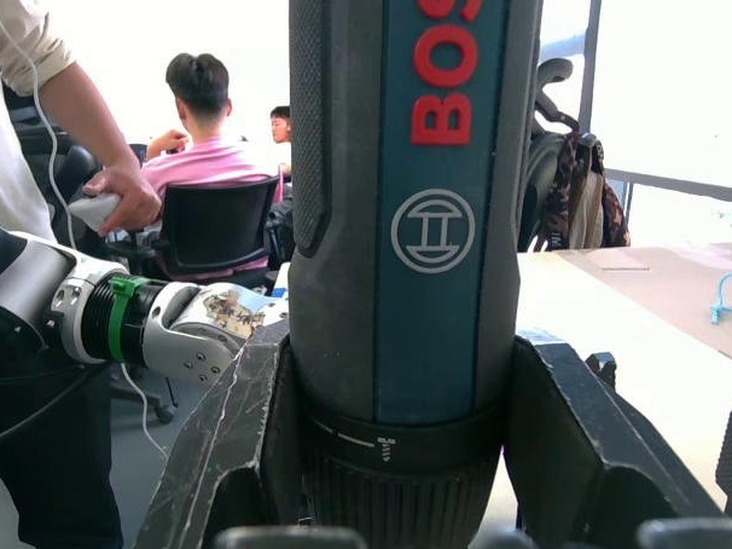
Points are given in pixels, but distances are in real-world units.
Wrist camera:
Between pixel column 93, row 137 and pixel column 429, row 541, what's the distance?
0.795 meters
Which of pixel column 93, row 137 and pixel column 329, row 218 is at the greater distance from the camera?
pixel column 93, row 137
How much more distant from the viewpoint is pixel column 99, row 486 than pixel column 619, row 403?
0.727 meters
Tell me the distance between the camera and pixel column 94, row 87.
0.720 meters
